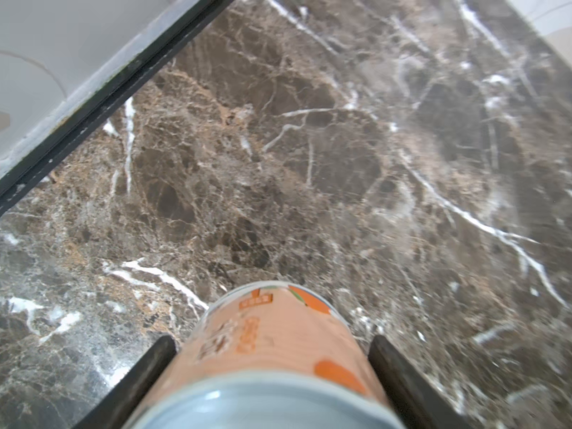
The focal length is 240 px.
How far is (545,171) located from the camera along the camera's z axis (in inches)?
9.97

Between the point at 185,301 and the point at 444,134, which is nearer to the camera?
the point at 185,301

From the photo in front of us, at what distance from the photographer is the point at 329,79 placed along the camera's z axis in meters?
0.213

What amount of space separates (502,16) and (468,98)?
0.105 m

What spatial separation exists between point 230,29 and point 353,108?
0.398ft

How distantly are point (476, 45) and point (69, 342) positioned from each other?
422mm

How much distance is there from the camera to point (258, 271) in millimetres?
180

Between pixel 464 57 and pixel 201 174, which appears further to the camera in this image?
pixel 464 57

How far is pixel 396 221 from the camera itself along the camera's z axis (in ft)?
0.692

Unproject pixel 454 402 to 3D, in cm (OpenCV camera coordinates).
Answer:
(13.5, 14.1, 20.3)

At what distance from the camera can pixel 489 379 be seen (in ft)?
0.697

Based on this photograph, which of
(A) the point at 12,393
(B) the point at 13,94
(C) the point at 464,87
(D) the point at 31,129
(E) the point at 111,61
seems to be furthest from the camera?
(C) the point at 464,87

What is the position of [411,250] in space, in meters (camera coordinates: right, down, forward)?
(0.105, 0.028, 0.211)

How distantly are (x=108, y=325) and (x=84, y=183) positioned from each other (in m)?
0.093

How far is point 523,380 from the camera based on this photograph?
8.65 inches

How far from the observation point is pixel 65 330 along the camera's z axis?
148 millimetres

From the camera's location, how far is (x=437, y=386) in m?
0.201

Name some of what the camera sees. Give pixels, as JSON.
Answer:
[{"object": "salmon can", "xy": [275, 349]}]
